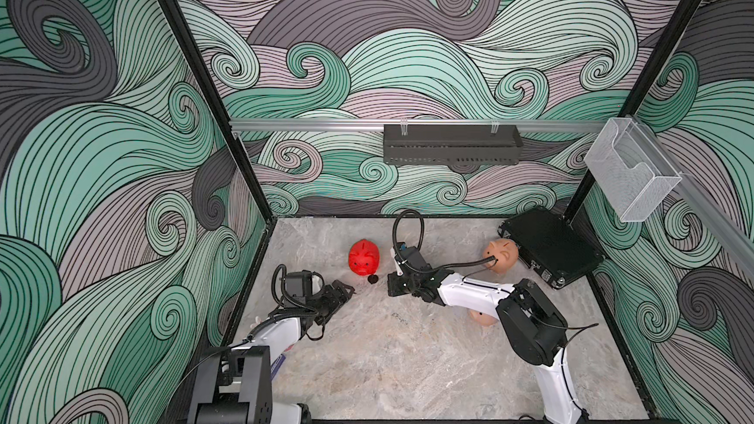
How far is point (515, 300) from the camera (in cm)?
57.9
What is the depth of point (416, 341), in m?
0.92
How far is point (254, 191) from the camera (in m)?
1.15
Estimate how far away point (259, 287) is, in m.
1.03
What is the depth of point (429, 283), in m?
0.73
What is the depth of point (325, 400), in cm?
81.1
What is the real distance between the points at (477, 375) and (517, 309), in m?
0.40
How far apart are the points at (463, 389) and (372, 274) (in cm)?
44.3
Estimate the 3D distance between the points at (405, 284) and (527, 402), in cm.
43.3
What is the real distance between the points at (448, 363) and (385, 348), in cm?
17.9
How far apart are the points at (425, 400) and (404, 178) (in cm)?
72.5
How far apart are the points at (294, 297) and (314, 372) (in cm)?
26.5
